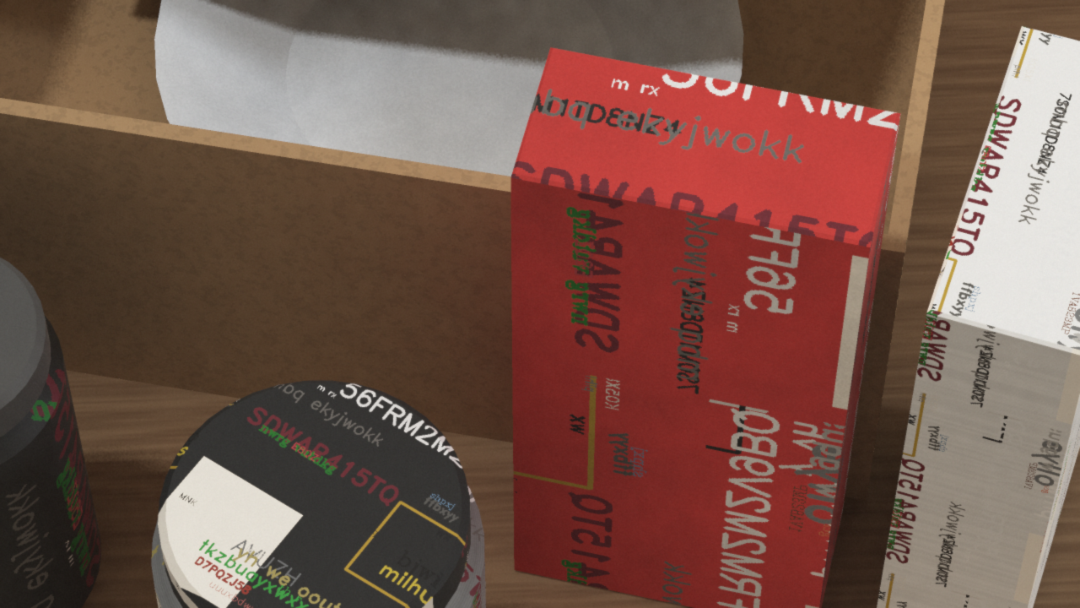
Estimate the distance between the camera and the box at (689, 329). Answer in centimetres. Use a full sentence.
The camera sees the box at (689, 329) at a depth of 82.3 cm.
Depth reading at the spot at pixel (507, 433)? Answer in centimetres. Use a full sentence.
The camera's distance to the spot at pixel (507, 433) comes out to 96.1 cm.
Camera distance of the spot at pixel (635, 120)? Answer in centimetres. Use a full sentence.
Relative to the camera, the spot at pixel (635, 120) sits at a depth of 79.8 cm.
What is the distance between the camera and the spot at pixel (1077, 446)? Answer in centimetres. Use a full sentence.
Measured from the camera, the spot at pixel (1077, 446) is 92.1 cm away.
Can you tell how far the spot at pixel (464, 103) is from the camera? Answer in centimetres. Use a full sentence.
Along the camera's viewing axis, the spot at pixel (464, 103) is 102.5 cm out.
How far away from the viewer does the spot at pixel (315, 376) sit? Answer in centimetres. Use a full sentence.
By my estimate, the spot at pixel (315, 376) is 95.5 cm from the camera.
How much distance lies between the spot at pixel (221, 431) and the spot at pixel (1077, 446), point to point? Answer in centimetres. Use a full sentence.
The 3D distance between the spot at pixel (221, 431) and the spot at pixel (1077, 446) comes to 24.7 cm.
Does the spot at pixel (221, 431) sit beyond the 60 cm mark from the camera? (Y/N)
Y
